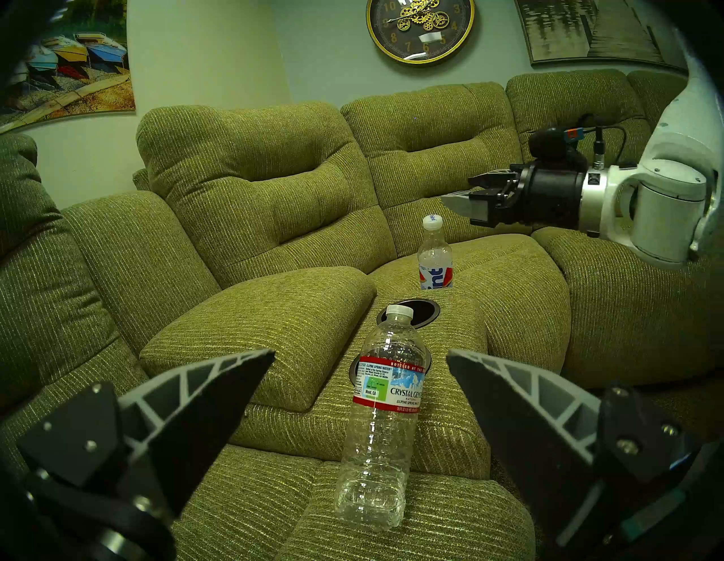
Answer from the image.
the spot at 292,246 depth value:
80.6 cm
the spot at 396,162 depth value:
104.5 cm
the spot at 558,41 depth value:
107.1 cm
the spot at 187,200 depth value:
66.2 cm
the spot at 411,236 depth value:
105.5 cm
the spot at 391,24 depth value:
131.4 cm
